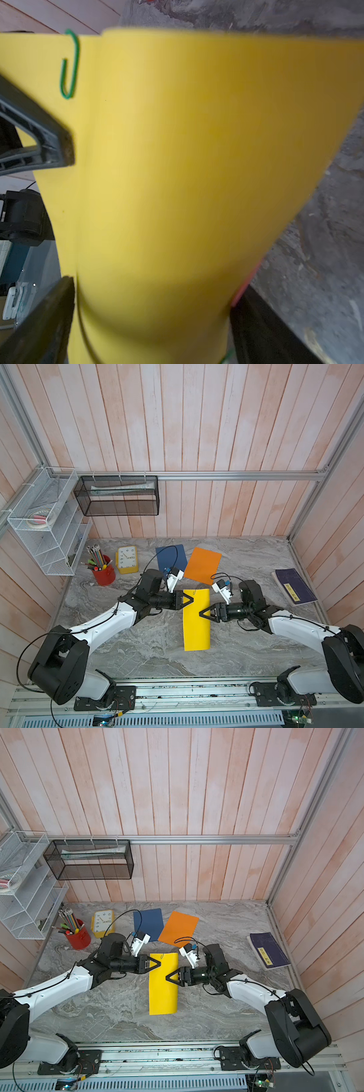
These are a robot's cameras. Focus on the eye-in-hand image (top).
whats the distance to the green paperclip seen at (70, 64) from the gripper fingers
Answer in a sentence.
Distance is 8.8 cm.
